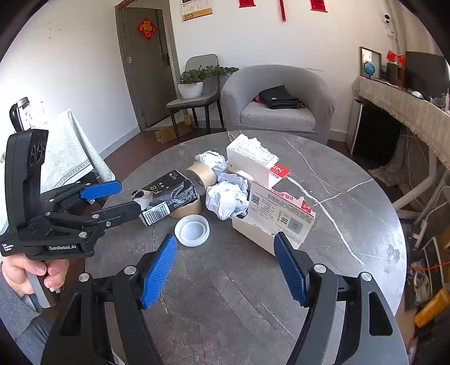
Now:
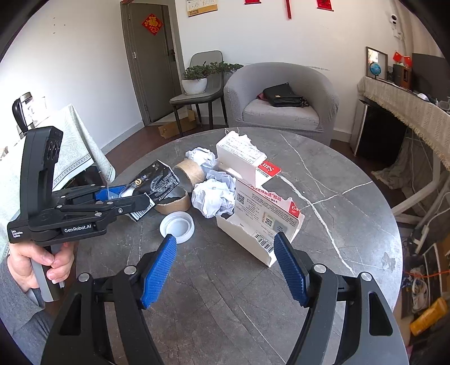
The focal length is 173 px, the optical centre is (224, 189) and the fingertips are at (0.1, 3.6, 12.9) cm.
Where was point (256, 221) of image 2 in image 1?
[271, 220]
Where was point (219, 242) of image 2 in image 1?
[235, 242]
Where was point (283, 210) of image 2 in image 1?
[300, 208]
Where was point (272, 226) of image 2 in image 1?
[288, 224]
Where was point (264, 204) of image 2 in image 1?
[280, 204]
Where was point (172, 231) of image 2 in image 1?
[186, 234]
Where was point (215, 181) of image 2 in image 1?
[228, 183]
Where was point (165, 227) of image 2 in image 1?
[180, 231]
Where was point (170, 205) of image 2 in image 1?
[182, 208]
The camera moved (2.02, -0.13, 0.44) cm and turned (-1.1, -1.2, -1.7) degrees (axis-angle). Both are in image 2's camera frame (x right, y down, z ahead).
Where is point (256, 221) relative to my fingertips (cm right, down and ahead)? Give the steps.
Same point in image 1: (271, 220)
Lens distortion: small
Without the rotation = (271, 220) rotated by (1.1, 1.2, 1.7) degrees = (274, 218)
Disparity in x = 274 - 256 = 18 px
Pixels from centre = 274 - 224 = 50 px
Depth = (focal length × move right - pixels from centre × move ahead) / disparity = (173 × 2.02 - 50 × 0.44) / 18 = (349.46 - 22) / 18 = 327.46 / 18 = 18.2 cm
Right of the camera ≈ 3.5 cm
Down from the camera ≈ 3.5 cm
Offset = (right, down, depth) - fingertips = (3.5, 3.5, 18.2) - (0.1, 3.6, 12.9) = (3.4, -0.1, 5.3) cm
Would the fingertips close on that exact spot? no
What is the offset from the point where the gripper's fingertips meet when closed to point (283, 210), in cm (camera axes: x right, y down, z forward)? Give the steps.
Same point in image 1: (300, 208)
Lens distortion: too large to triangulate
Depth by eye ≈ 13.9 cm
Right of the camera ≈ 5.0 cm
Down from the camera ≈ 1.8 cm
Offset = (right, down, depth) - fingertips = (5.0, 1.8, 13.9) - (0.1, 3.6, 12.9) = (4.9, -1.8, 1.0) cm
Would the fingertips close on that exact spot? maybe
